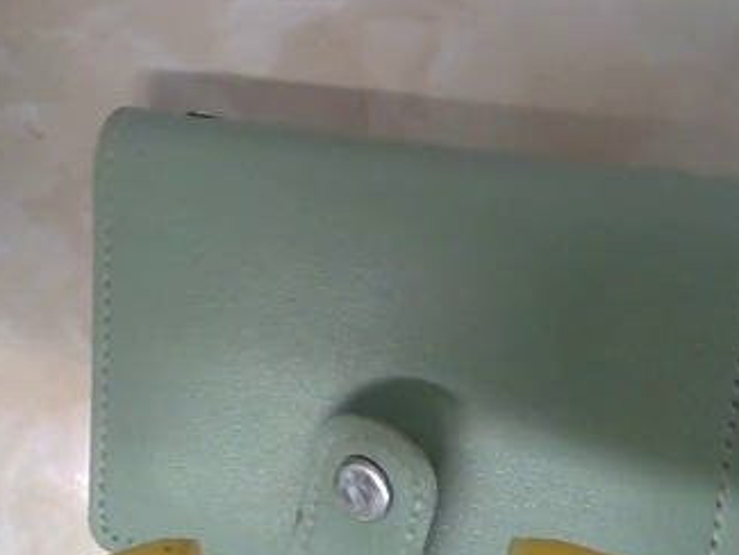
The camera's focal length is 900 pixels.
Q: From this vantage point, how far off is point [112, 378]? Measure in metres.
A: Looks like 0.153 m.
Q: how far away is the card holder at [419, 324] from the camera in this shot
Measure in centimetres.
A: Roughly 13.4 cm.
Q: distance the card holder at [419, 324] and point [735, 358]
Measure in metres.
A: ~0.044 m
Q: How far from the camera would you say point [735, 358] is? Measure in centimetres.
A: It's about 12.2 cm away.
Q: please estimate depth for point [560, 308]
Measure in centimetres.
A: Its depth is about 12.8 cm.
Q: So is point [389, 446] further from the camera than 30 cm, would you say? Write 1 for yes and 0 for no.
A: 0
